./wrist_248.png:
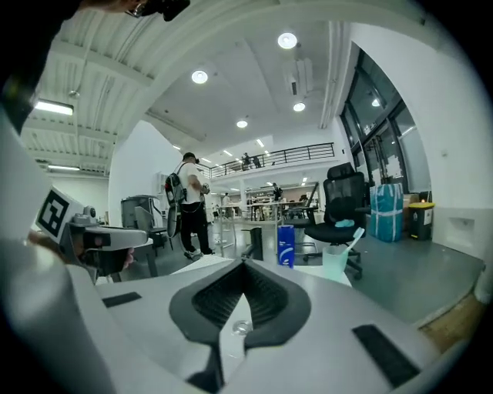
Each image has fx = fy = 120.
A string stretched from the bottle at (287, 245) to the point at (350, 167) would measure 1.32 m.
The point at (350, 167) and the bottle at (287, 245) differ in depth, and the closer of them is the bottle at (287, 245).
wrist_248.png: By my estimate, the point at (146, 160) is 2.56 m from the camera.
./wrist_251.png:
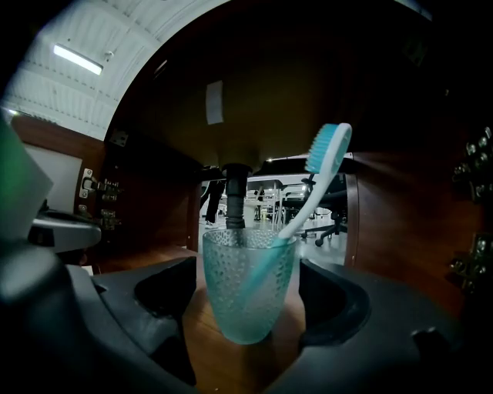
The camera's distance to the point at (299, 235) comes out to 1.26 m.
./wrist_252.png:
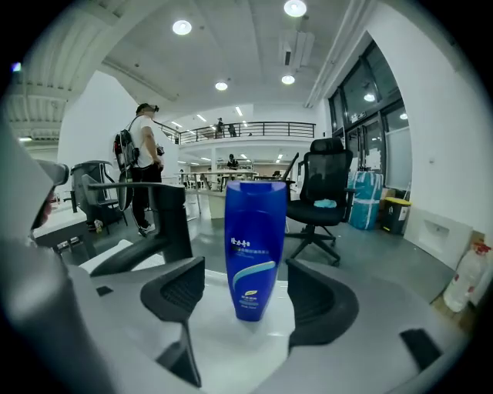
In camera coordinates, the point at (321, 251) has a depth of 0.95 m.
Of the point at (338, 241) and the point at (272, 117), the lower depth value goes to the point at (338, 241).
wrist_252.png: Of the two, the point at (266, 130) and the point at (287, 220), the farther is the point at (266, 130).
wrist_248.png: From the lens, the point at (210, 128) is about 5.83 m away.
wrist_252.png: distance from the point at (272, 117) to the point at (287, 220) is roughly 5.51 m
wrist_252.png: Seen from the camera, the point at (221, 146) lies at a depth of 5.39 m.
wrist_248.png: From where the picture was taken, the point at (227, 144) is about 7.18 m away.
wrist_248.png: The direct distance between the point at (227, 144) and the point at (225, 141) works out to 0.32 m.
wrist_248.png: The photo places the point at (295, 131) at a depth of 5.47 m.
